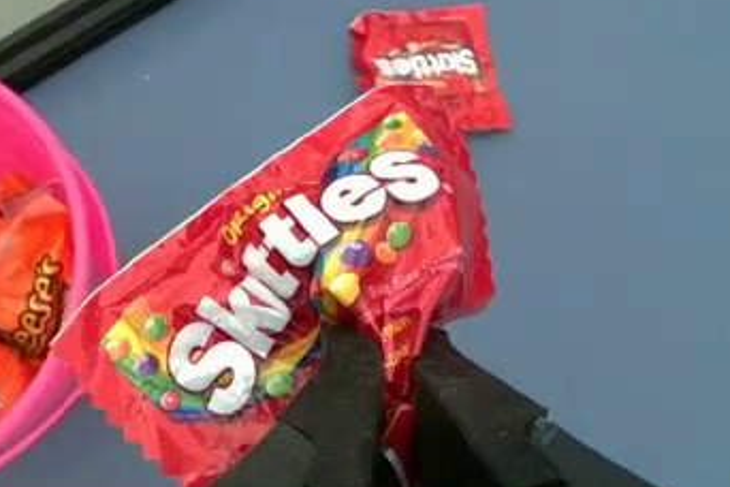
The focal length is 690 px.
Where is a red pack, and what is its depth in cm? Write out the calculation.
Pixel: (342, 238)
Edge pixels: (124, 431), (474, 183)
Size in the image = √((474 - 124)² + (431 - 183)²) = 429 px
True size ≈ 6.9 cm
Distance = focal length × true size / size in the image = 690 × 6.9 / 429 = 11.1 cm
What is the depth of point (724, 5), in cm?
40.1
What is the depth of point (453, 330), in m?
0.330
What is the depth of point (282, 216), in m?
0.110
